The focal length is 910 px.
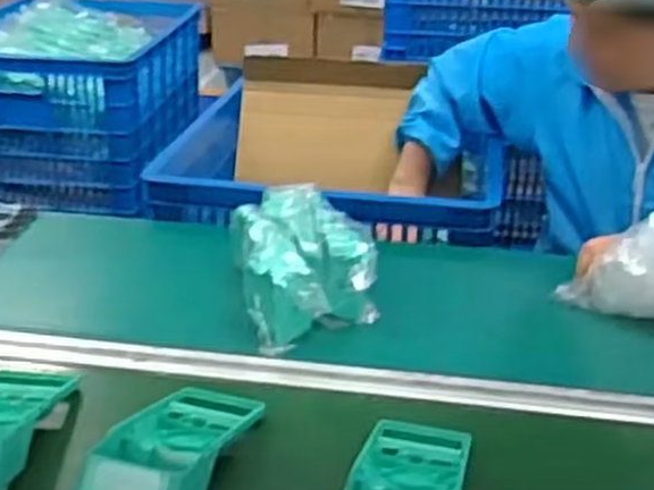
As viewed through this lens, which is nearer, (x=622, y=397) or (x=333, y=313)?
(x=622, y=397)

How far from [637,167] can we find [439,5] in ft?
2.57

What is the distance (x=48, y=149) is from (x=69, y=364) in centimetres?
116.2

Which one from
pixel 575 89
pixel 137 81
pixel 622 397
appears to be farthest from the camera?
pixel 137 81

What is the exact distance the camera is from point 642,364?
92.4 cm

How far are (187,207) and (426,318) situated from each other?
16.08 inches

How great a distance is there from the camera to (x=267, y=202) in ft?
3.48

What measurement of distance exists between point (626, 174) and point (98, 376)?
29.36 inches

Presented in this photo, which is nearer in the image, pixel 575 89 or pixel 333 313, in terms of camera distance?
pixel 333 313

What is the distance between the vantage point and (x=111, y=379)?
0.90m

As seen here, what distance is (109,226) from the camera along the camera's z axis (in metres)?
1.24

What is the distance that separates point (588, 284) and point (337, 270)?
0.962 ft

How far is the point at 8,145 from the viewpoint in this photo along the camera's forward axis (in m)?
1.98

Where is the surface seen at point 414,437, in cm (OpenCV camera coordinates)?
(7.5, 16.2, 77.3)

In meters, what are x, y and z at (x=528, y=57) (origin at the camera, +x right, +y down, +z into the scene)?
(0.310, -0.288, 1.376)

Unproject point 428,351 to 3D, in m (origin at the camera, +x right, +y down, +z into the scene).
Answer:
(0.108, 0.111, 0.958)

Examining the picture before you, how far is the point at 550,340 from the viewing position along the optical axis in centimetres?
96.5

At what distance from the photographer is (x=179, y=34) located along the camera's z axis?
2343 millimetres

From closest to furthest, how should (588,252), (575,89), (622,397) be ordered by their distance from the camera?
(622,397), (588,252), (575,89)

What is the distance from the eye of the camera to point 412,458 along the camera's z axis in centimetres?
74.5

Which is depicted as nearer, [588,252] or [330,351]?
[330,351]

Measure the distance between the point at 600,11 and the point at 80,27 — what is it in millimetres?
1641

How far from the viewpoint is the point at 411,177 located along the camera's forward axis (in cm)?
150.1
